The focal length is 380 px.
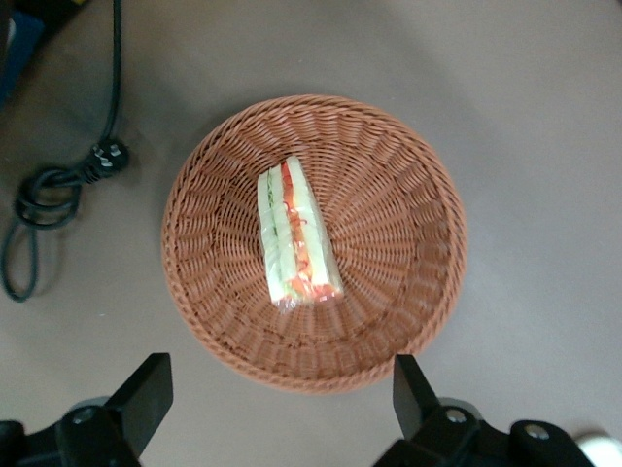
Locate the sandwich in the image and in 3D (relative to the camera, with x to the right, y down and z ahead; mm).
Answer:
(294, 233), at (-15, -4, 311)

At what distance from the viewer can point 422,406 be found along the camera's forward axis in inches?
4.42

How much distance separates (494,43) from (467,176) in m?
0.13

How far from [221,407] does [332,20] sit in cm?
45.0

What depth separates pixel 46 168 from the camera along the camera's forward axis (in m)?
0.41

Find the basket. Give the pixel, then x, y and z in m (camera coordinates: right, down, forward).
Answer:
[408, 185], at (0.095, -0.053, 0.378)

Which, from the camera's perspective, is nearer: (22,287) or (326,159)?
(326,159)

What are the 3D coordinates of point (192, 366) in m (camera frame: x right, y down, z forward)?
(-0.144, 0.152, 0.448)

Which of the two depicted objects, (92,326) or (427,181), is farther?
(92,326)

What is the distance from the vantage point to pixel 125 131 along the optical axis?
40.4cm

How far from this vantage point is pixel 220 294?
0.41 metres

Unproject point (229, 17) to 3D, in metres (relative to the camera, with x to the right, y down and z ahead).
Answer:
(-0.085, -0.224, 0.381)

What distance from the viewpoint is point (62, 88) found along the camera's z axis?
398 millimetres

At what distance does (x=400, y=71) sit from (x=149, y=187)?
294 millimetres

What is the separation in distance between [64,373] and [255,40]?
1.462 ft

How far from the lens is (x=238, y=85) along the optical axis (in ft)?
1.28

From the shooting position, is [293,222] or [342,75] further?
[342,75]

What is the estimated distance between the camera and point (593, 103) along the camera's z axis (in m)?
0.38

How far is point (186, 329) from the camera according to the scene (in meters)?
0.44
